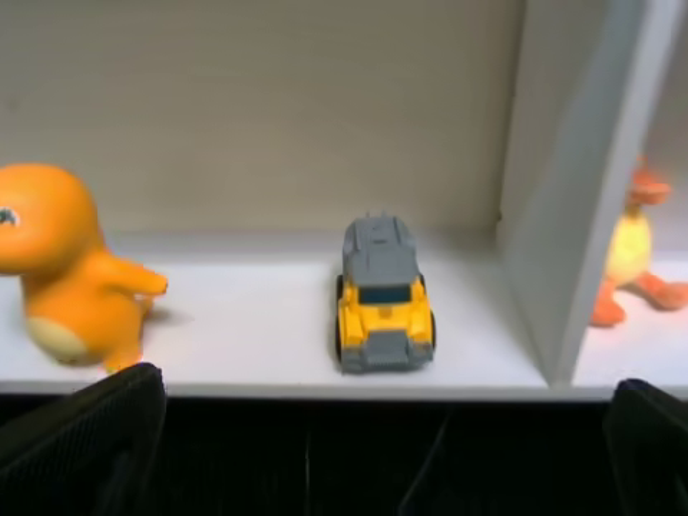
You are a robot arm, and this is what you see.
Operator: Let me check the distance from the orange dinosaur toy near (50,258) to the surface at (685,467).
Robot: About 0.276 m
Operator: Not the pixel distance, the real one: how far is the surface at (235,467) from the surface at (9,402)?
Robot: About 0.218 m
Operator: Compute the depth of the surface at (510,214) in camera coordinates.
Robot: About 0.352 m
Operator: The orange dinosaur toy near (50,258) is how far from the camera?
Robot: About 0.249 m
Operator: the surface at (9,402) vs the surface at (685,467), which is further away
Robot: The surface at (9,402)
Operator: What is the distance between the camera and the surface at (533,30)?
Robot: About 0.303 m
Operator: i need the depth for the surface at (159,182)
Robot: About 0.434 m
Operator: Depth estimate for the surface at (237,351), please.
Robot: About 0.313 m
